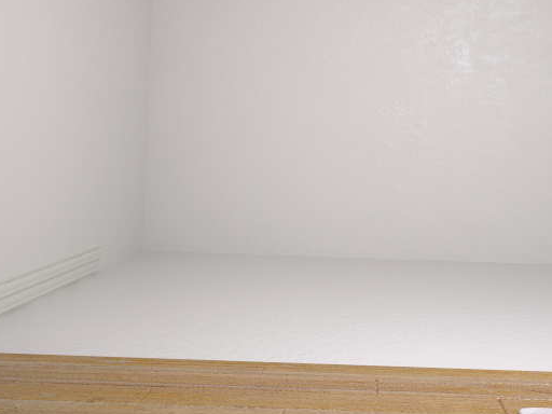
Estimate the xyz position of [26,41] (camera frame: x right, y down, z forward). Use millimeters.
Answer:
(-1248, -835, 4892)

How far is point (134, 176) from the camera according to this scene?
7210 mm

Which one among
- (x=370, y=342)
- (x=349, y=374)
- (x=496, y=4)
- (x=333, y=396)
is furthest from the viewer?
(x=496, y=4)

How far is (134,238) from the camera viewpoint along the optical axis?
7313mm

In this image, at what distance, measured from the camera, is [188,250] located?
7.58 metres

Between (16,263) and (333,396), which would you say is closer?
(333,396)

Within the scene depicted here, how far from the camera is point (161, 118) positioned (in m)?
7.53

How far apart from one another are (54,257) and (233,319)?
51.0 inches

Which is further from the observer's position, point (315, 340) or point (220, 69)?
point (220, 69)

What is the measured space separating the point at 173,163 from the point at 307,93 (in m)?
1.18

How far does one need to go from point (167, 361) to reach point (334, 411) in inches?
35.6

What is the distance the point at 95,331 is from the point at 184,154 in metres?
3.25

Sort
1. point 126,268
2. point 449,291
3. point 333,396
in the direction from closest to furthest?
point 333,396 < point 449,291 < point 126,268

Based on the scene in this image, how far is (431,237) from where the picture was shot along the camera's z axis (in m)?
7.38

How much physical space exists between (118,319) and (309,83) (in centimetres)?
323

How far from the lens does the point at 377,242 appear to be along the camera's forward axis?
743cm

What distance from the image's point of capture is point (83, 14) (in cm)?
579

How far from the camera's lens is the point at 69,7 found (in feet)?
18.1

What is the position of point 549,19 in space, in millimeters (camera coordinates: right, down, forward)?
(2117, -1448, 7181)

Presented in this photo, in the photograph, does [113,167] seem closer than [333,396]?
No

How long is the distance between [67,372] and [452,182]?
4354mm

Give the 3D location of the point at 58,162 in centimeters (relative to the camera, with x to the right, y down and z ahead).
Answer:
(-121, -26, 550)

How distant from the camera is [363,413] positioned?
3107 mm
